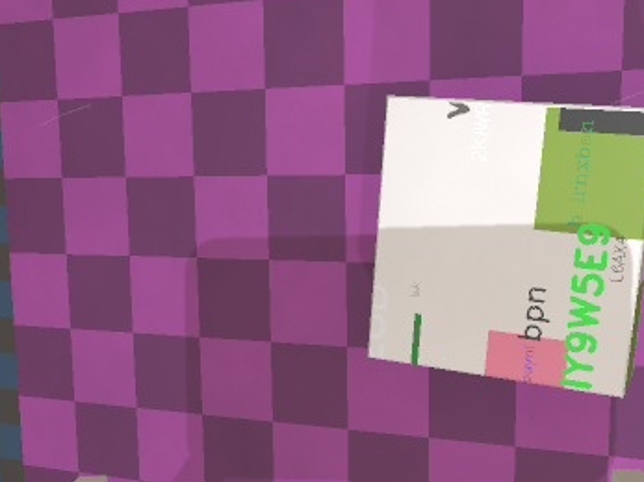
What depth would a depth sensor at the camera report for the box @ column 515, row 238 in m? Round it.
0.30
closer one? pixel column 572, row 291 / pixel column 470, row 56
pixel column 572, row 291
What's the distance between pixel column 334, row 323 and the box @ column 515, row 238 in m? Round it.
0.10
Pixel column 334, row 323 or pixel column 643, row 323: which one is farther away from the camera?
pixel column 334, row 323
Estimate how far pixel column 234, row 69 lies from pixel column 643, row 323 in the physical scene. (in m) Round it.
0.20
